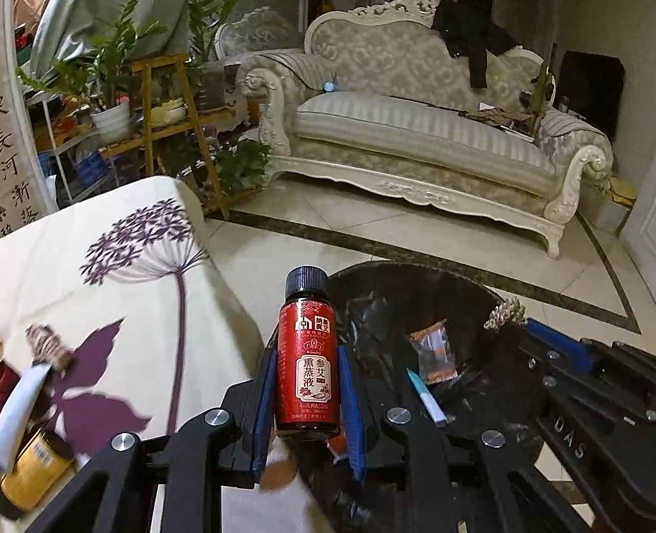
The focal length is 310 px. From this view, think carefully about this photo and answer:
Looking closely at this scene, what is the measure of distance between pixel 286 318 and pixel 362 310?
23.1 cm

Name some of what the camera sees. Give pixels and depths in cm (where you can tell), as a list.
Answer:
- orange packet (433, 353): 35.0 cm
- small red bottle (307, 364): 10.6 cm
- bin (466, 305): 33.8 cm
- table (74, 269): 20.9 cm
- yellow bottle (29, 473)
- white tube (15, 415)

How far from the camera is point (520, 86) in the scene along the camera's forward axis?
4.609 feet

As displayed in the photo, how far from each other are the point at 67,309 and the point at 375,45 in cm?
203.8

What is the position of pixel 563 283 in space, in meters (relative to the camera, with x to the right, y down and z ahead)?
(1.164, 0.065, 1.216)

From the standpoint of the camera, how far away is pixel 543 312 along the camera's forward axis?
3.498ft

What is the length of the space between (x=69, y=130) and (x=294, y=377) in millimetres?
1434

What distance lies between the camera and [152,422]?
127mm

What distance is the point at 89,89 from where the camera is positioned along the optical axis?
0.77 meters

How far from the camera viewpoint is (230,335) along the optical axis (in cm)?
17.7

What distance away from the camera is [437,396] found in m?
0.33

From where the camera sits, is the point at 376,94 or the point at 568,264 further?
the point at 376,94

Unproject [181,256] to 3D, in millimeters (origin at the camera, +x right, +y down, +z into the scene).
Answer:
(-114, -9, 224)

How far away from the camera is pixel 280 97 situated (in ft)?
4.31

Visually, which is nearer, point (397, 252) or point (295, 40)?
point (397, 252)

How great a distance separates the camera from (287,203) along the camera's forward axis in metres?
1.52

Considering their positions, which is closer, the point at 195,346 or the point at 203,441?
the point at 203,441

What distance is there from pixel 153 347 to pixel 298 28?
15.166ft
